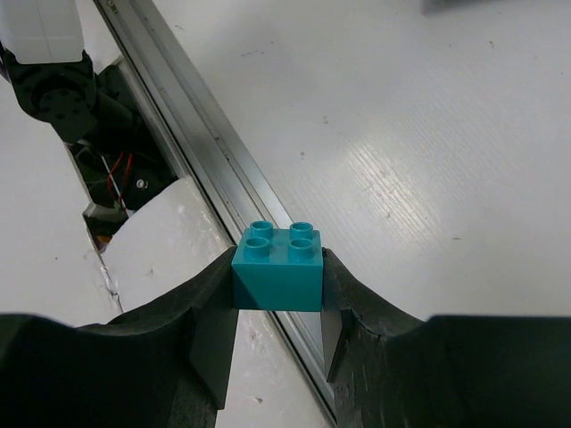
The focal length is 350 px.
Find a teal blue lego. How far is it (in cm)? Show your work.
Pixel: (278, 262)
Edges: (232, 265), (322, 267)
Size in pixels = √((322 - 232)² + (267 - 265)²) = 90 px
Physical size ≈ 3.1 cm
Depth = focal length × physical size / size in pixels = 350 × 3.1 / 90 = 12.1 cm
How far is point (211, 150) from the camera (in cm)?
38.9
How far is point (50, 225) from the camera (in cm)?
44.3
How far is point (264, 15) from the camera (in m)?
0.396
